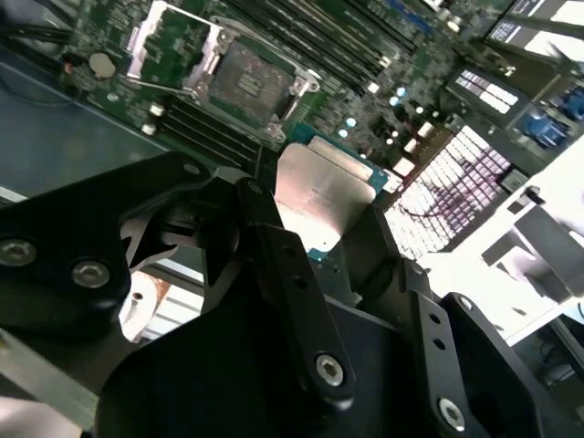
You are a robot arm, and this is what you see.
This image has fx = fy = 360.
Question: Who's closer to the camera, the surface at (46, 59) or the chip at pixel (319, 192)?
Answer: chip at pixel (319, 192)

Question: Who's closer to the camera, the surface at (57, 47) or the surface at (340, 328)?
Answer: surface at (340, 328)

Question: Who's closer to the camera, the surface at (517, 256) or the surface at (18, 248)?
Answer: surface at (18, 248)

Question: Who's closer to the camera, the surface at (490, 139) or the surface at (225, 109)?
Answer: surface at (490, 139)

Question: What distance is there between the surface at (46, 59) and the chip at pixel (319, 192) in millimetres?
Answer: 313

